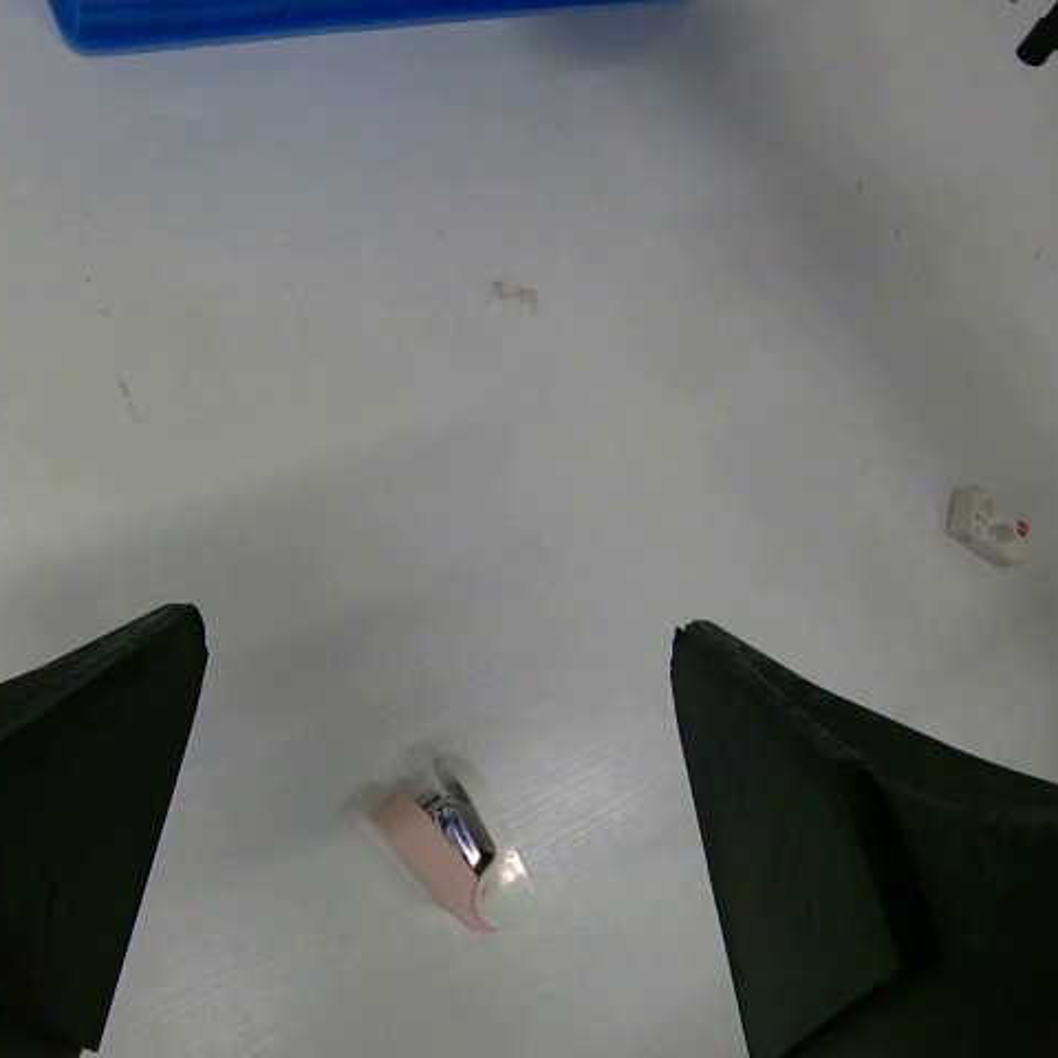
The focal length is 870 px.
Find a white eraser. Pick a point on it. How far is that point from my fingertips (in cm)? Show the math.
Where the fingertips would meet: pixel (432, 633), depth ≈ 14.9 cm
White eraser: pixel (984, 523), depth ≈ 50.7 cm
Ahead = object depth - fingertip depth = 50.7 - 14.9 = 35.8 cm
Right of the fingertips ≈ 31.1 cm
Down from the fingertips ≈ -2.5 cm
Total distance = sqrt(ahead^2 + right^2 + down^2) = sqrt(35.8^2 + 31.1^2 + (-2.5)^2) = 47.5 cm
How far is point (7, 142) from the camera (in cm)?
30.5
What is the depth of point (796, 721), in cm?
9.6
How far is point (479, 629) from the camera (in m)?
0.368
